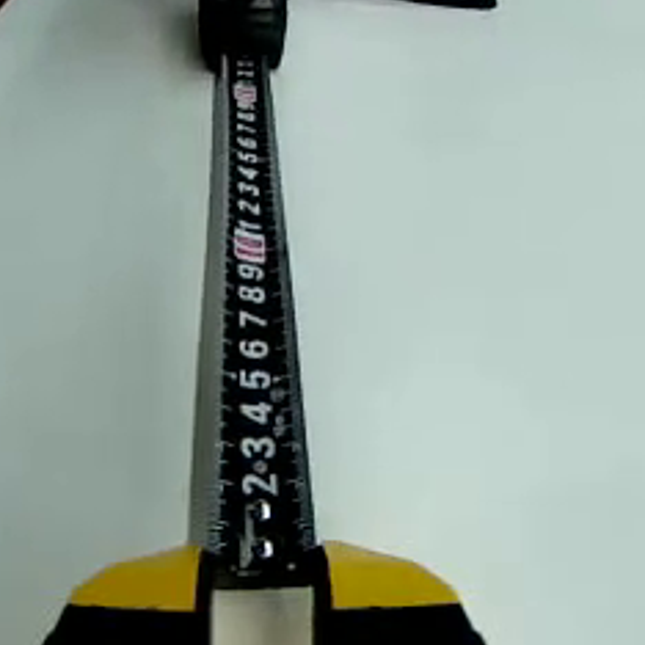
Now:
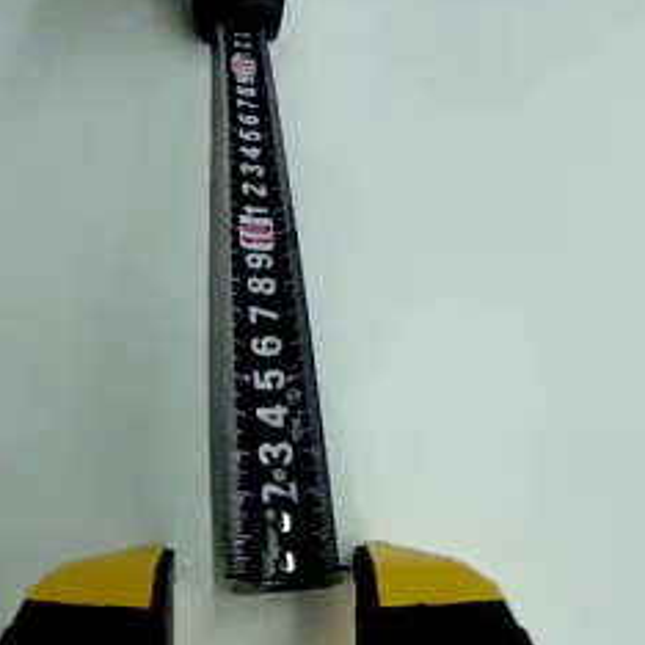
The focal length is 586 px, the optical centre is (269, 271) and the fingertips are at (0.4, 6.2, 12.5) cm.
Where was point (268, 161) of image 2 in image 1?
[264, 183]
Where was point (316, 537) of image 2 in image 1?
[295, 526]
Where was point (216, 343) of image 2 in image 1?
[207, 345]
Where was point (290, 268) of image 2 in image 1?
[280, 281]
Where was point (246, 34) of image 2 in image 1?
[249, 63]
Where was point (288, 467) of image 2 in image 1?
[269, 460]
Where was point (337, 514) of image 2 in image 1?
[316, 503]
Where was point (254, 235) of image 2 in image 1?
[248, 248]
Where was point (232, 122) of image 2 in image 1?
[232, 145]
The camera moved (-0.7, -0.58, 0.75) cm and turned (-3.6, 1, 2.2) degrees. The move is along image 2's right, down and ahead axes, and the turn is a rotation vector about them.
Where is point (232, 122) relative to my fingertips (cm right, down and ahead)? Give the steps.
In image 1: (232, 145)
Lens distortion: small
Corrected for the turn = (232, 145) rotated by (3.6, -1, -2.2) degrees = (215, 107)
Disparity in x = 215 − 232 = -17 px
Pixels from centre = 215 − 269 = -54 px
Depth = (focal length × move right − pixels from centre × move ahead) ÷ disparity = (586 × (-0.7) − (-54) × 0.75) ÷ (-17) = (-410.2 − (-40.5)) ÷ (-17) = -369.7 ÷ (-17) = 21.7 cm
Right of the camera ≈ -1.4 cm
Down from the camera ≈ -5.7 cm
From the fingertips = (right, down, depth) − fingertips = (-1.4, -5.7, 21.7) − (0.4, 6.2, 12.5) = (-1.8, -11.9, 9.2) cm
Between the fingers? no
